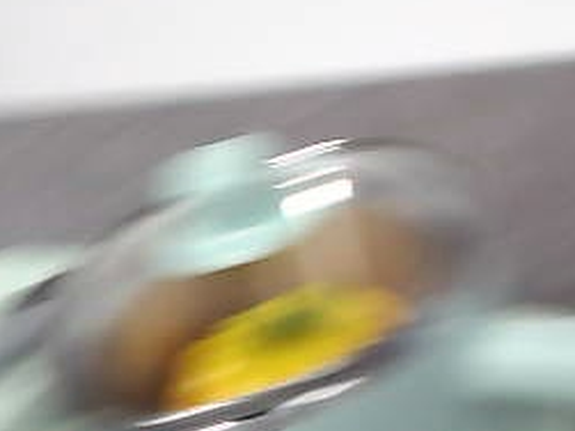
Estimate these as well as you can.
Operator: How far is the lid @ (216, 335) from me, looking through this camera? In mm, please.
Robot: Approx. 395 mm
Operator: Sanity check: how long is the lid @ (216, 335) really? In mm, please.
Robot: Approx. 151 mm
